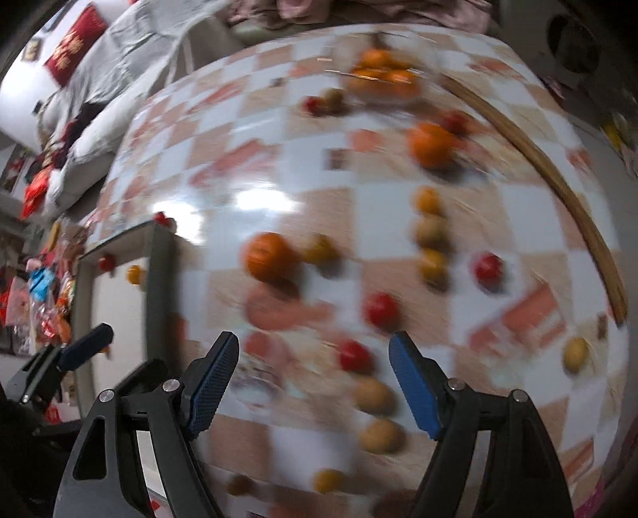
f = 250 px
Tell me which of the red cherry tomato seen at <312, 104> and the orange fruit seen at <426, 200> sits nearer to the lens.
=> The orange fruit.
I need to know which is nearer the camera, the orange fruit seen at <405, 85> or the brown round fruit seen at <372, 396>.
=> The brown round fruit.
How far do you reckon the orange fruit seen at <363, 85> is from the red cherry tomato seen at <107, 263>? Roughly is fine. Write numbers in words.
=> Thirty-six centimetres.
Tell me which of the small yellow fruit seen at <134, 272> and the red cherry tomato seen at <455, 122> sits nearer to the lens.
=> The red cherry tomato.
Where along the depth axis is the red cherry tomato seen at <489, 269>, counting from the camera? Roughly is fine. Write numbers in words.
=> Thirteen centimetres.
